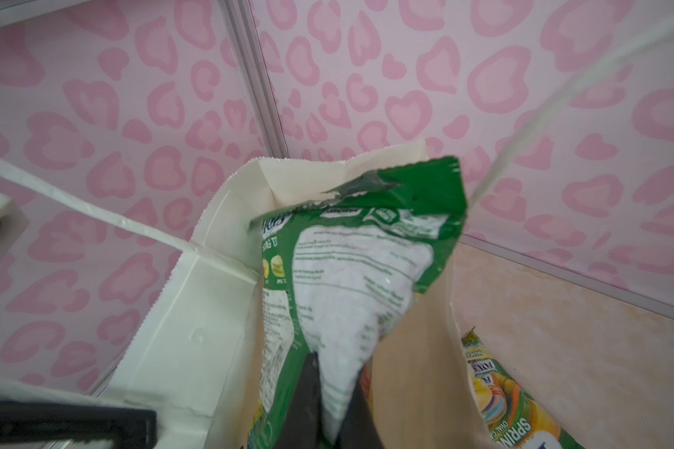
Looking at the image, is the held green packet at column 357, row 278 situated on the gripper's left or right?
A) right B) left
A
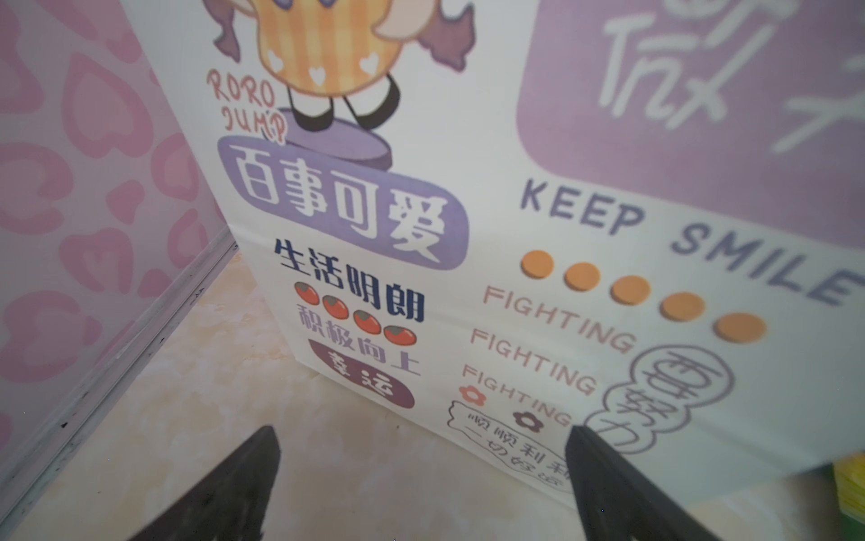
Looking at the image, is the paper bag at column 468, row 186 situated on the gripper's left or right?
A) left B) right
B
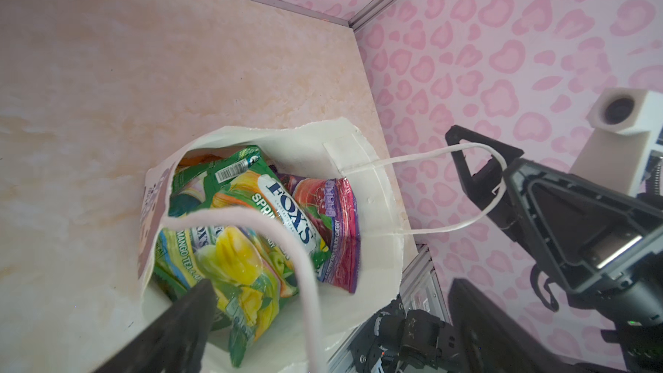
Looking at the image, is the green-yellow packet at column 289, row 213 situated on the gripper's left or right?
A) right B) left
B
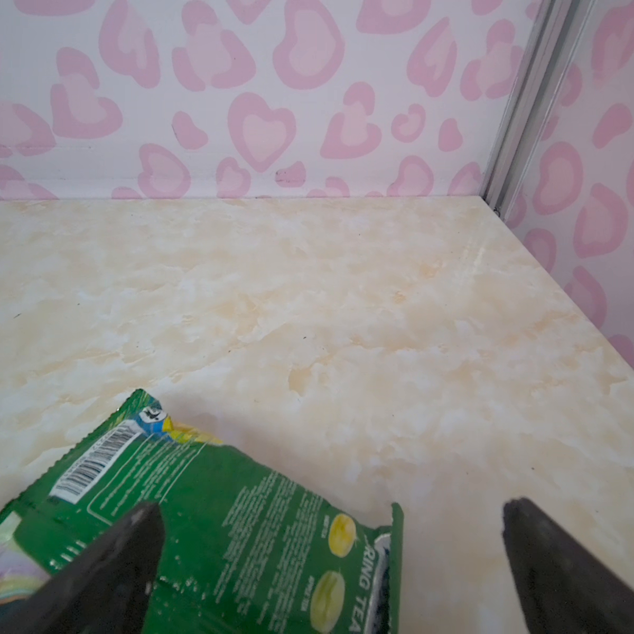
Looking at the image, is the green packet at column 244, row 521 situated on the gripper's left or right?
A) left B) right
A
